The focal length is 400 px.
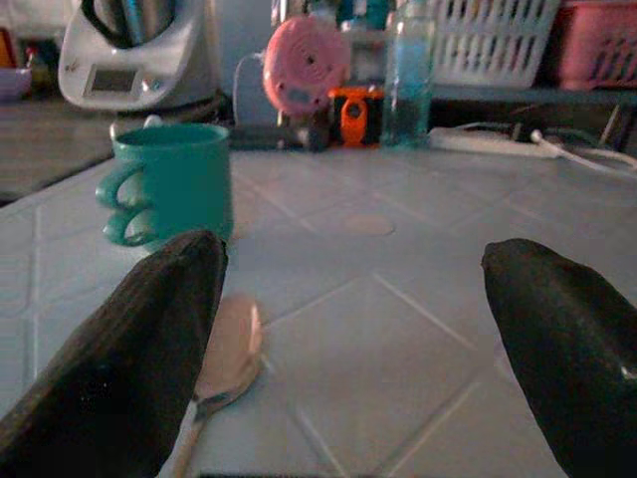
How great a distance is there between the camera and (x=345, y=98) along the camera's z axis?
0.586 metres

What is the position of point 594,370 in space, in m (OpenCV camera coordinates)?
(0.043, 0.021, 0.062)

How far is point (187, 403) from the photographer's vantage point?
3.01 inches

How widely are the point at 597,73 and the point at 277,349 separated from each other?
68.0 cm

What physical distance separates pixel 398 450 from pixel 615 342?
0.132m

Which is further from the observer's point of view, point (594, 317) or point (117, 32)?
point (117, 32)

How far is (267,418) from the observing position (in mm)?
181

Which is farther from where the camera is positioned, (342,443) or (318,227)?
(318,227)

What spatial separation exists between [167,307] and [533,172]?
0.539 m

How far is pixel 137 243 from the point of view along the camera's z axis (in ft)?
0.860

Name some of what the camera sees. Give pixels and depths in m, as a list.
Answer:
- mug (174, 184): 0.262 m

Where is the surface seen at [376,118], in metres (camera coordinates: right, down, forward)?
(0.087, -0.171, 0.592)

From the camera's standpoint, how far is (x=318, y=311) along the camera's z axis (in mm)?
252

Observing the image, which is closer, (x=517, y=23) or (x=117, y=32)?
(x=517, y=23)

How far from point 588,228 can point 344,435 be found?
12.53 inches

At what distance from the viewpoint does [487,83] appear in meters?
0.637

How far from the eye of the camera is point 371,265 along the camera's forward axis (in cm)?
30.1

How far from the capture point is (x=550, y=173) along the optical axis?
1.654ft
